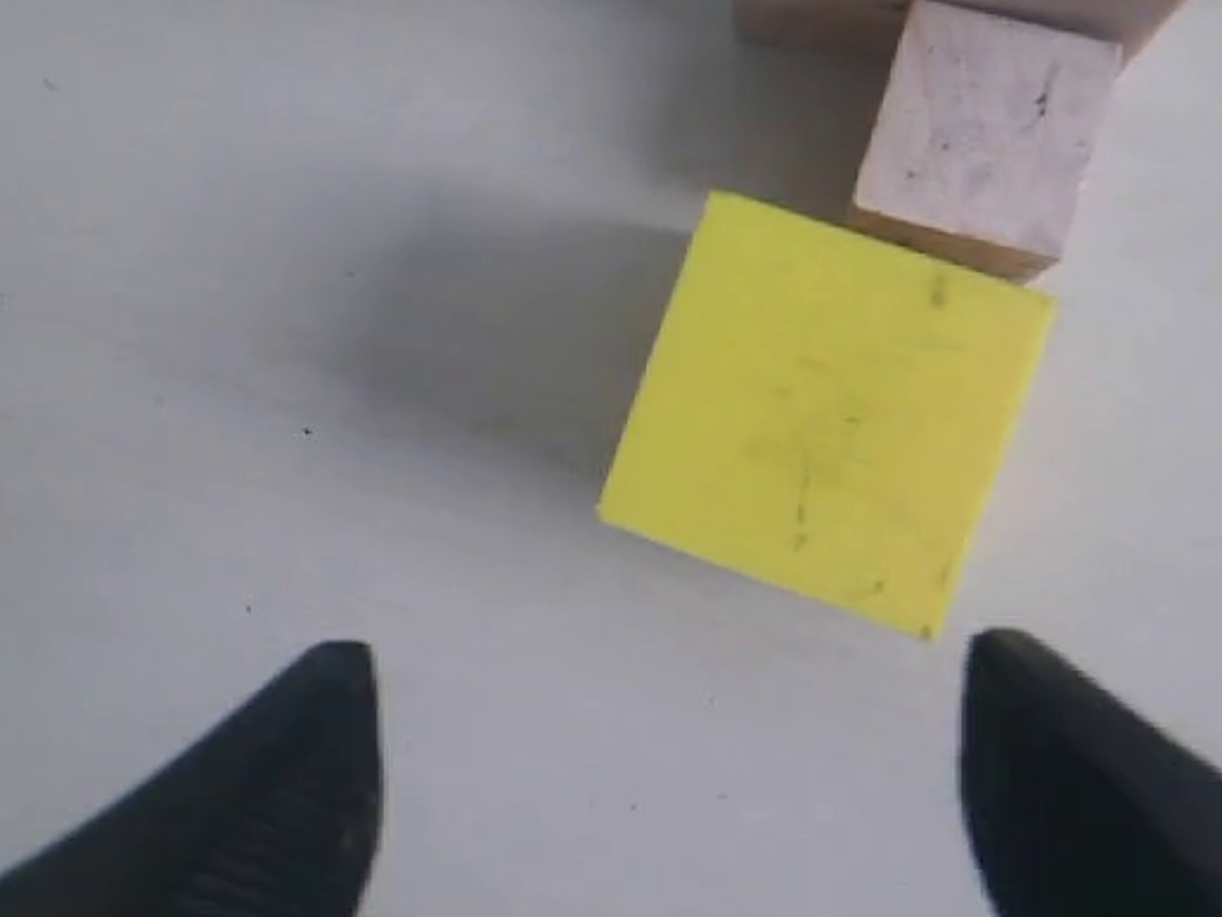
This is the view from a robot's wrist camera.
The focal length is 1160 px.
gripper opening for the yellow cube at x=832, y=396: 6.0 cm
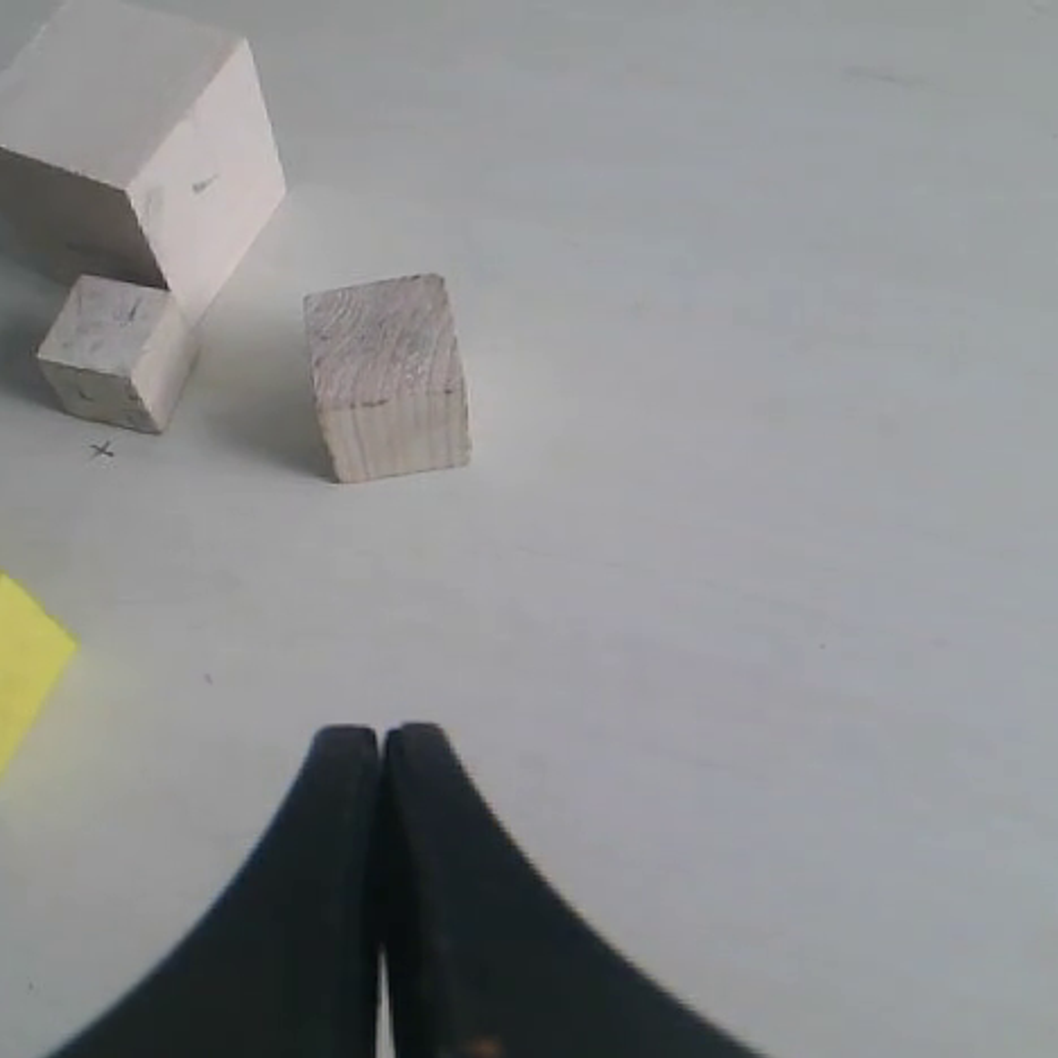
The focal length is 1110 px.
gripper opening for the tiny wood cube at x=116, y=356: 5.0 cm
